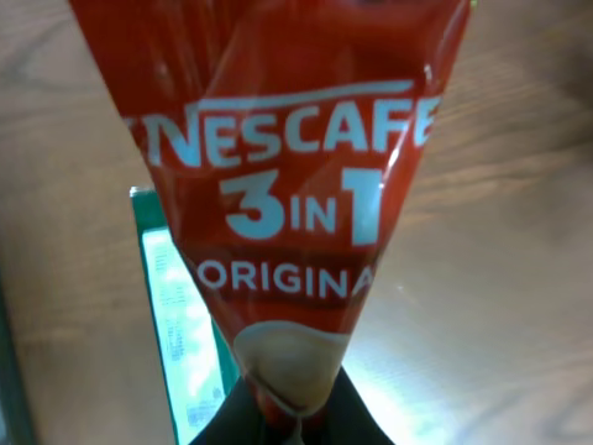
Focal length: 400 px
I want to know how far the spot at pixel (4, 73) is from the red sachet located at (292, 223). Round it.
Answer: Approximately 0.44 metres.
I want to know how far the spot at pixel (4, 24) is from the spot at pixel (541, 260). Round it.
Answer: Approximately 0.56 metres.
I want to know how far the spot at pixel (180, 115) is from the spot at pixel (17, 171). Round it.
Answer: Approximately 0.40 metres.
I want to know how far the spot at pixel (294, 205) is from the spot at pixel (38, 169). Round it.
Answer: Approximately 0.40 metres.
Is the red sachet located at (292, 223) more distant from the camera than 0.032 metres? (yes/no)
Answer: Yes
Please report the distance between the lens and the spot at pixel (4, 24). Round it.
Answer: The depth is 0.37 metres.
